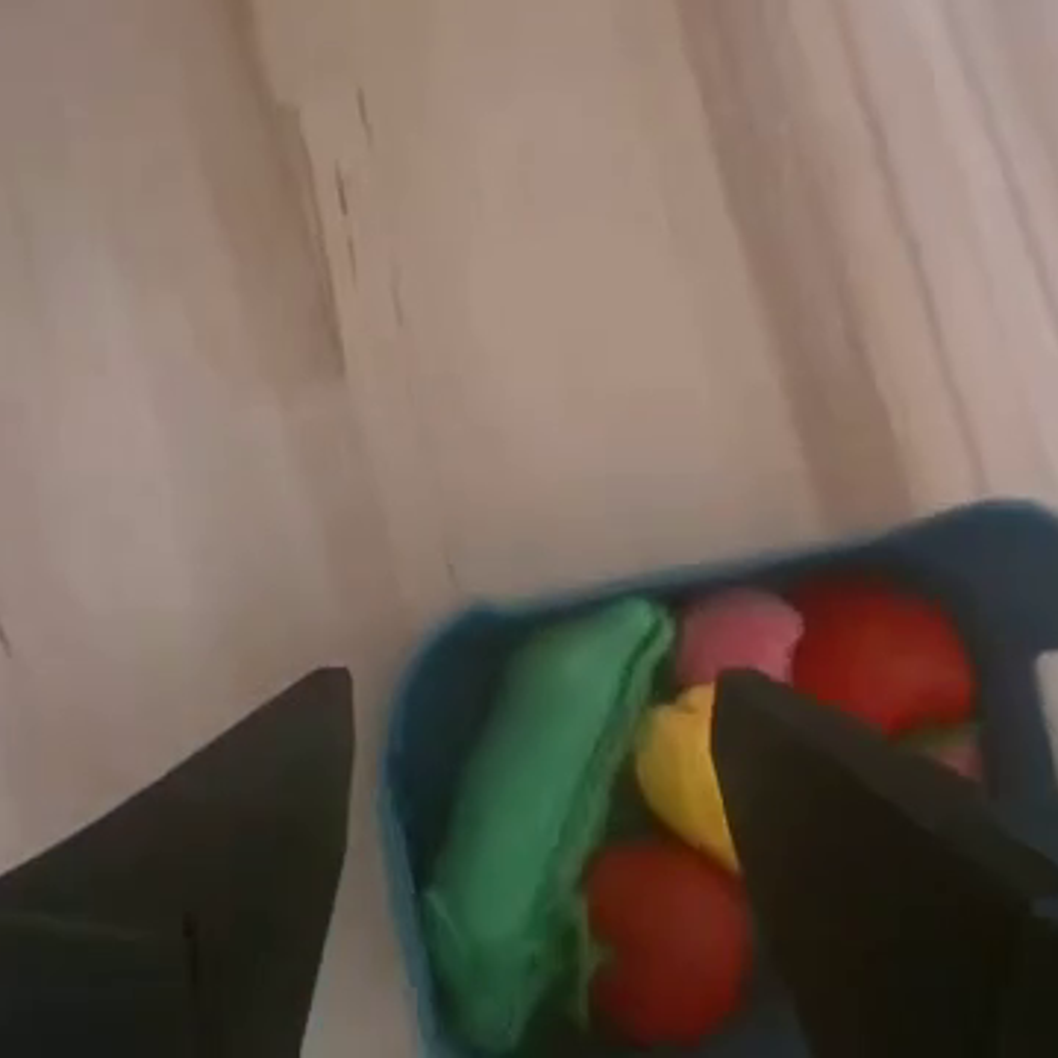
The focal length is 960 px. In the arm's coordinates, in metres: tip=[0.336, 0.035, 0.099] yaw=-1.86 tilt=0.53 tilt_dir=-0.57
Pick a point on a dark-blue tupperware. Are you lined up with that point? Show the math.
Dark-blue tupperware: at (1024, 589)
Spot straight below the gripper: (432, 688)
Gap right in the image ≈ 0.122 m
Gap up in the image ≈ 0.022 m
Image right, in the arm's axes = (cos(yaw), sin(yaw)) = (cos(-1.86), sin(-1.86)) = (-0.285, -0.958)
Image up, in the arm's axes = (-sin(yaw), cos(yaw)) = (0.958, -0.285)
Move = gap right × image right + gap up × image up = 0.122 × (-0.285, -0.958) + 0.022 × (0.958, -0.285) = (-0.014, -0.123) m
New position = tip + move = (0.336, 0.035) + (-0.014, -0.123) = (0.322, -0.088) m
Distance to move = √((-0.014)² + (-0.123)²) = 0.124 m
Lined up (within 0.02 m)? 0.124 ≥ 0.02, so no
